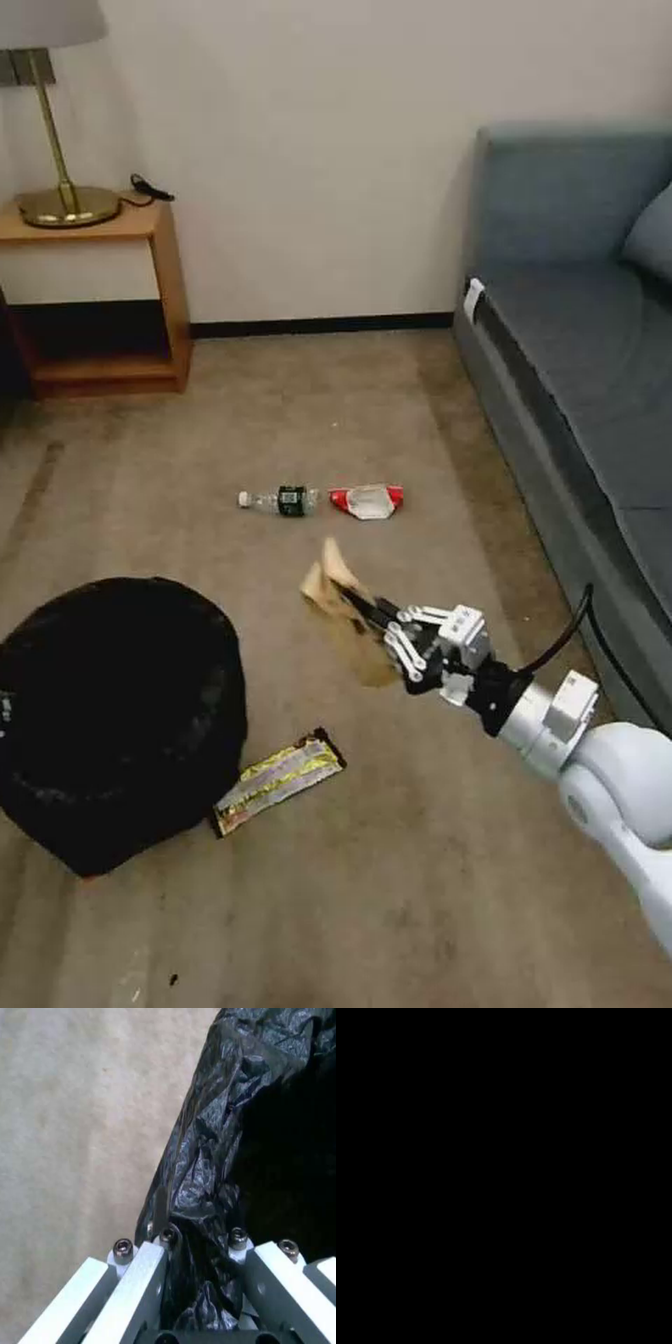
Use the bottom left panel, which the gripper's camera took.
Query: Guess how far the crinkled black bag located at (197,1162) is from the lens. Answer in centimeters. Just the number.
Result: 11.2
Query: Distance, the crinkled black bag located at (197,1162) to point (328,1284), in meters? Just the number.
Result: 0.063
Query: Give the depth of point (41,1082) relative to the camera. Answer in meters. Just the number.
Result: 0.468
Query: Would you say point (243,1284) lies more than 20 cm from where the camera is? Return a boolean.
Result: false
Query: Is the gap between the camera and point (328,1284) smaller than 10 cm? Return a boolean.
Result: true
